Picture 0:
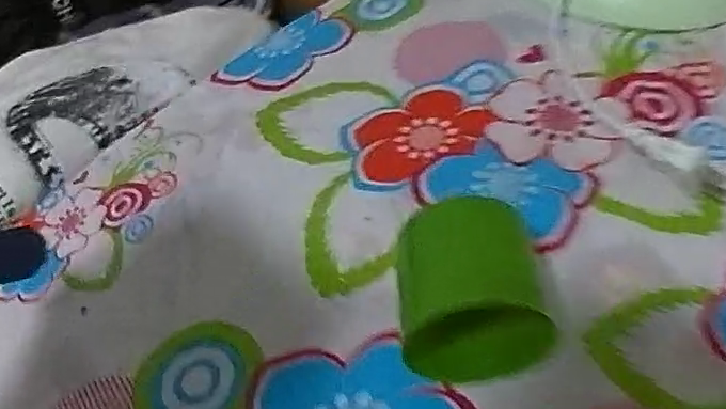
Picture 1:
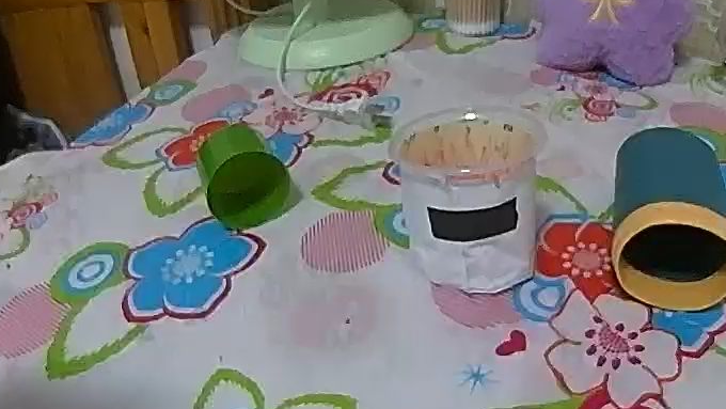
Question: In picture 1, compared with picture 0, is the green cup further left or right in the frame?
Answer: Left.

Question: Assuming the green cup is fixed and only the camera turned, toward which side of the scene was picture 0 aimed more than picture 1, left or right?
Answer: Left.

